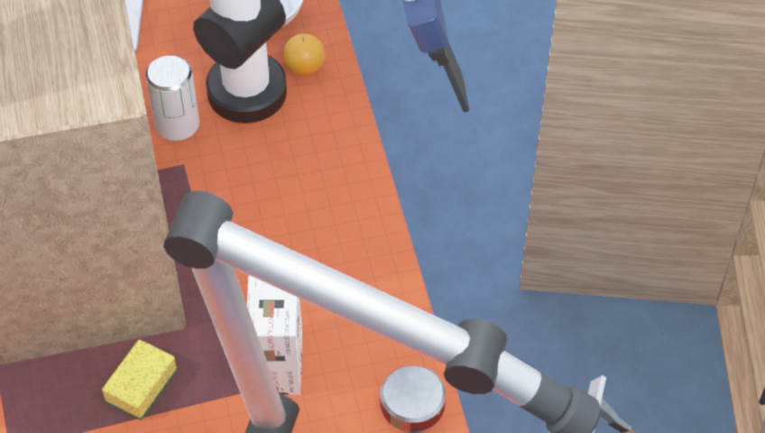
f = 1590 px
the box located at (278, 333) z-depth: 1.97 metres.
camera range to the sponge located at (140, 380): 2.06 metres.
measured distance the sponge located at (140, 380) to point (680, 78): 1.00 metres.
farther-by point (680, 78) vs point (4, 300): 0.51 metres.
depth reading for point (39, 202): 1.86 metres.
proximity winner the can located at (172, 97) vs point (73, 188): Point (73, 188).
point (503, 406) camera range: 2.90 metres.
